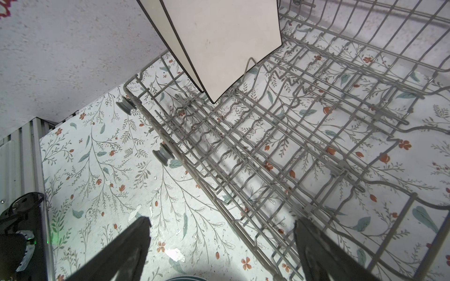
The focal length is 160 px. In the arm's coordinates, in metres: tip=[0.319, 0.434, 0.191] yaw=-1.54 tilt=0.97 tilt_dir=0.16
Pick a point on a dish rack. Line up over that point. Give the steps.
Dish rack: at (211, 143)
Spot straight below the gripper: (241, 226)
Gap right in the picture ≈ -0.046 m
Gap up in the picture ≈ 0.126 m
Picture right, in the arm's axes = (cos(yaw), sin(yaw)) = (cos(-1.54), sin(-1.54)) = (0.031, -1.000)
Picture up, in the arm's axes = (-sin(yaw), cos(yaw)) = (1.000, 0.031)
Move = gap right * picture right + gap up * picture up = -0.046 * (0.031, -1.000) + 0.126 * (1.000, 0.031) = (0.125, 0.050) m
Target = tip + move = (0.319, 0.434) + (0.125, 0.050) = (0.444, 0.484) m
Length of the move = sqrt(0.125^2 + 0.050^2) = 0.135 m
Lined up already (within 0.02 m)? 0.135 >= 0.02, so no
